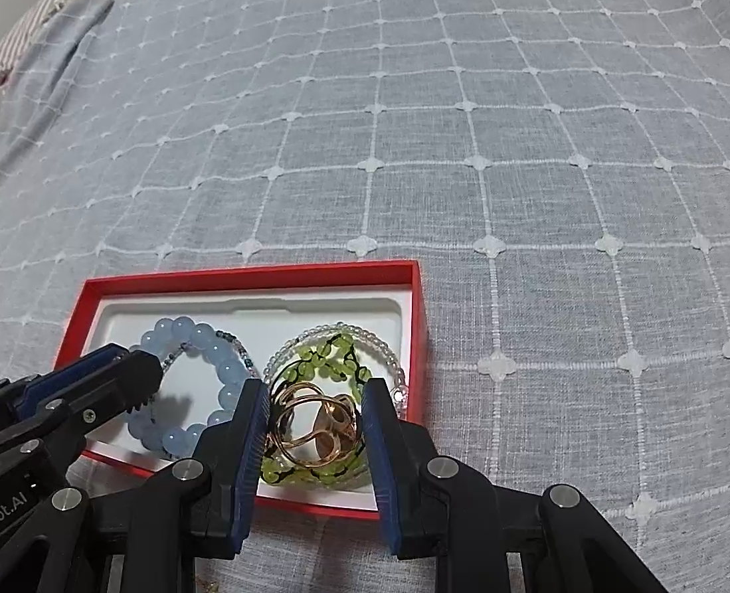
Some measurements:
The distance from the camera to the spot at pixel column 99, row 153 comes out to 39.6 centimeters.
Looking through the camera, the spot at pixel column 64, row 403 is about 10.9 centimeters away.
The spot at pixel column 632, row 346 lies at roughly 17.1 centimeters from the camera.
